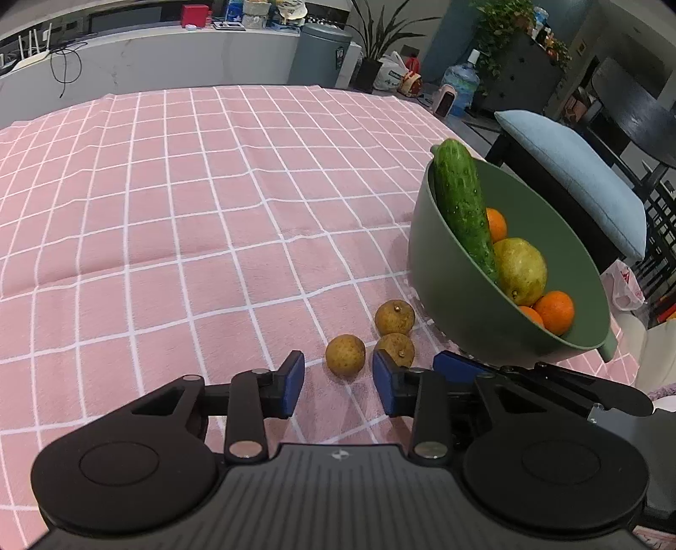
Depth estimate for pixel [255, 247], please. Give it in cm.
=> 22.3
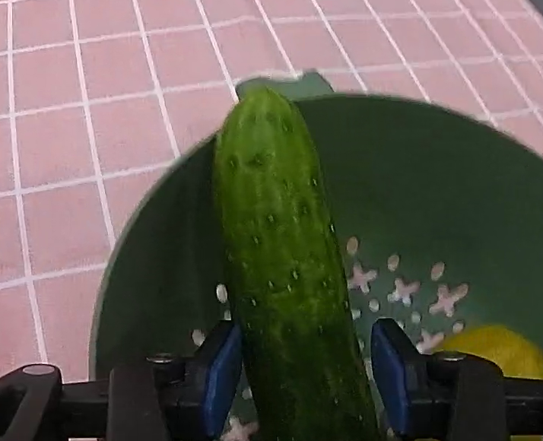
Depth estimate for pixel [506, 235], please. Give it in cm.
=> 22.6
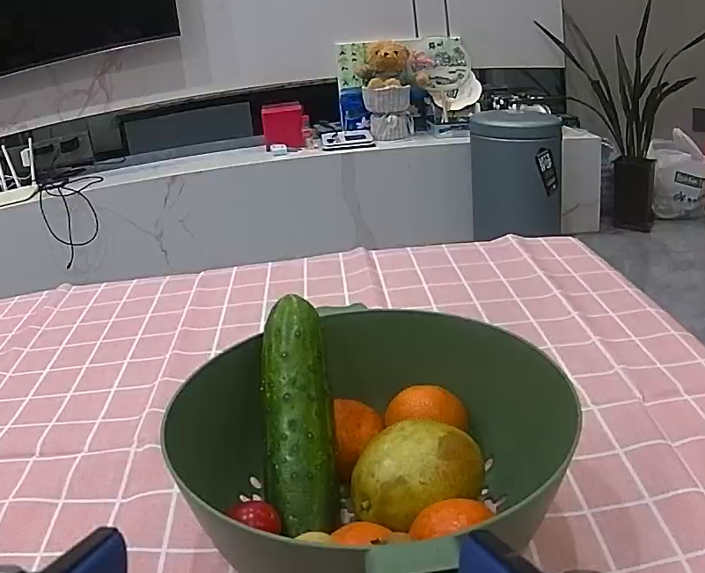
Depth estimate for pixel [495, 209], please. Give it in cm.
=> 170.4
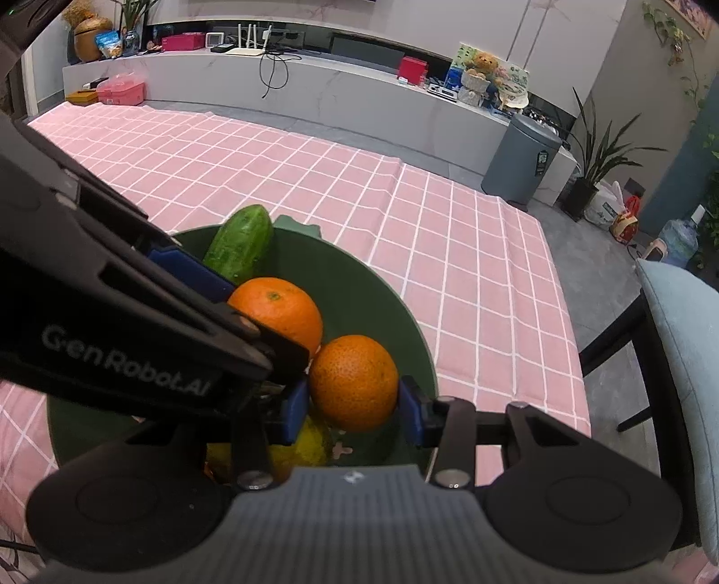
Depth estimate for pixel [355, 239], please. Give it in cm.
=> 33.9
